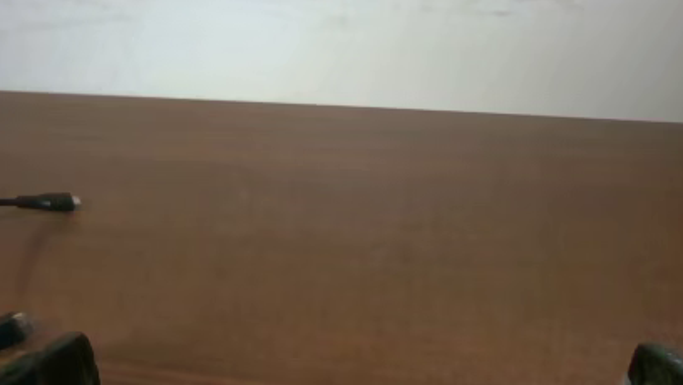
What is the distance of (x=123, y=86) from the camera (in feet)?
2.109

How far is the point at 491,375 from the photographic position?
0.987ft

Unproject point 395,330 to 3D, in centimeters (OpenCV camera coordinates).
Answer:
(3.3, 8.4, 33.2)

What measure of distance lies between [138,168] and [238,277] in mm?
193

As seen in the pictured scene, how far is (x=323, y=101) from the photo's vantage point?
0.623 metres

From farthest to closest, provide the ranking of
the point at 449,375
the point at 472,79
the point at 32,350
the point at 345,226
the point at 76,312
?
the point at 472,79 > the point at 345,226 > the point at 76,312 > the point at 32,350 > the point at 449,375

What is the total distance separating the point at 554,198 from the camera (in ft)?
1.501

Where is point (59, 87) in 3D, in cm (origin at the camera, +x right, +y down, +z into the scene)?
(-33.5, -12.5, 65.4)

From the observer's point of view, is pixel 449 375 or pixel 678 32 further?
pixel 678 32

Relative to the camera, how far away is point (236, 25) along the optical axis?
591 millimetres

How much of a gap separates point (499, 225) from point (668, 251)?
12.4 cm

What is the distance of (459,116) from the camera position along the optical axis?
604 mm

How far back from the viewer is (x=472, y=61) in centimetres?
57.7

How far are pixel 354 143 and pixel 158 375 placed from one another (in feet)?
1.007

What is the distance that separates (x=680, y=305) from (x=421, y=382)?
0.186m

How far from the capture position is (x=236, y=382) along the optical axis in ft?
0.990

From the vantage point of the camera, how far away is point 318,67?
60.2 centimetres

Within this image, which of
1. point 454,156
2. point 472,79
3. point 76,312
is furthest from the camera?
point 472,79

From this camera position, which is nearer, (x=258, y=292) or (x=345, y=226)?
(x=258, y=292)

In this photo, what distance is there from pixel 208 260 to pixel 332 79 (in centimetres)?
28.9

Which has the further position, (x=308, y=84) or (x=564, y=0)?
(x=308, y=84)

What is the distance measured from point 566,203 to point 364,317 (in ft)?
0.711

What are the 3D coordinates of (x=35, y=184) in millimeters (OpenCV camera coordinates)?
(-265, -7, 482)
